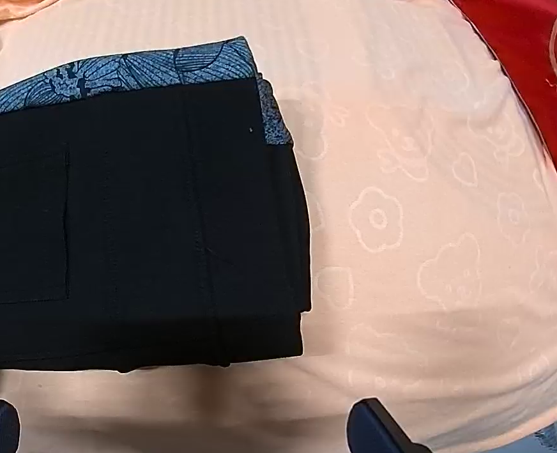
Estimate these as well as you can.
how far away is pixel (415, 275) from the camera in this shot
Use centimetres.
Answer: 28.2 cm.
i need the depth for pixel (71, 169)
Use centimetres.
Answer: 19.1 cm.
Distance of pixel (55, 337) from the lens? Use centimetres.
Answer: 16.7 cm.
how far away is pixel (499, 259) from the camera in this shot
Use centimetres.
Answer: 30.4 cm.
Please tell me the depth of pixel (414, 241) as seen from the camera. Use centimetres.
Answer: 28.8 cm.
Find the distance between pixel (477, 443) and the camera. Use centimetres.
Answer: 31.2 cm.
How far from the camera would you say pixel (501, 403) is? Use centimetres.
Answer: 29.4 cm.
